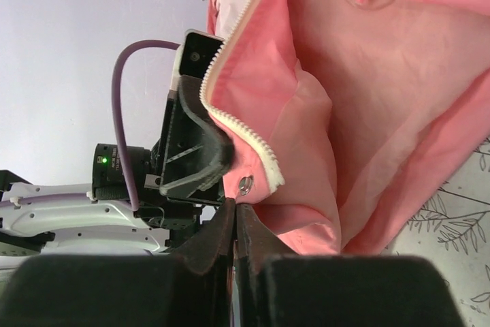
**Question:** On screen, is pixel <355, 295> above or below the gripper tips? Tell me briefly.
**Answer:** Pixel <355, 295> appears below the gripper tips in the shot.

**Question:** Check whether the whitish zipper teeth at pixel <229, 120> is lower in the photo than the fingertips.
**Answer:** No.

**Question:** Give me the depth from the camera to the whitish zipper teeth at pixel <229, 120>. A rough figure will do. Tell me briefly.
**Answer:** About 153 mm.

